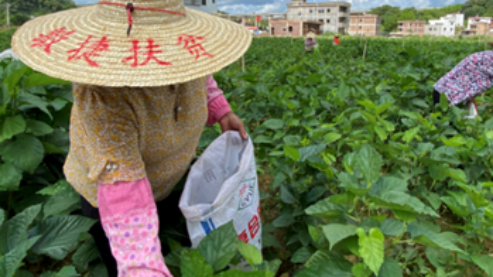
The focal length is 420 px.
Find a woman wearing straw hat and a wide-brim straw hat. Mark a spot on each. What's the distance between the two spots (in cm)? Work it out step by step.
Woman wearing straw hat: pixel (139, 130), depth ≈ 98.1 cm
Wide-brim straw hat: pixel (130, 33), depth ≈ 92.5 cm
Difference in the image plane ≈ 21.8 cm
Depth difference = 98.1 - 92.5 = 5.6 cm
Total distance = sqrt(difference in the image plane^2 + depth difference^2) = sqrt(21.8^2 + 5.6^2) = 22.5 cm
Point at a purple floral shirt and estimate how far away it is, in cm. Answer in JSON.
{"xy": [479, 78], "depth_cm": 263.6}
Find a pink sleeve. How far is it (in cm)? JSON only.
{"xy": [139, 252], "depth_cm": 85.8}
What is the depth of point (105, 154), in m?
0.882
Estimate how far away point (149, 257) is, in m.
0.853
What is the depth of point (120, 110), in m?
0.912
